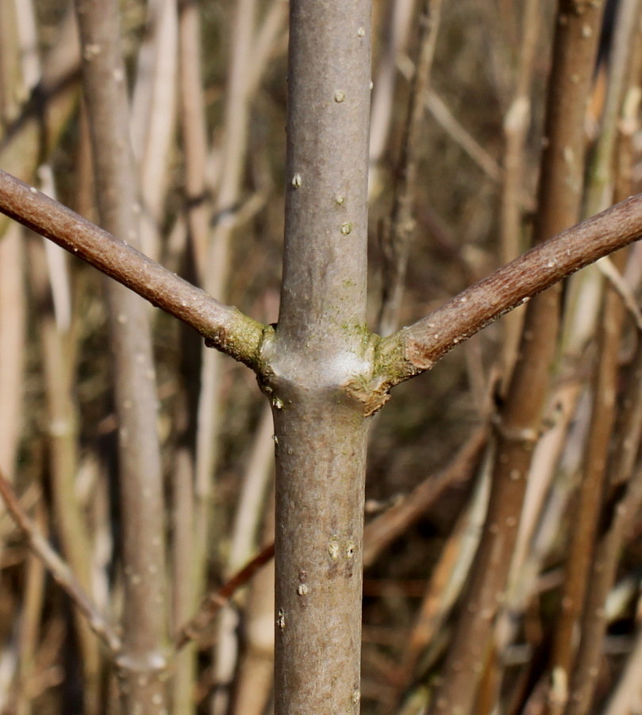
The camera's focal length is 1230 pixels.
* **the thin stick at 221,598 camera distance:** 275 millimeters
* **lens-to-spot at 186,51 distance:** 342 millimeters
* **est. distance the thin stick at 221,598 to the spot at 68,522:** 94 millimeters
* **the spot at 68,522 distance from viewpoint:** 354 millimeters
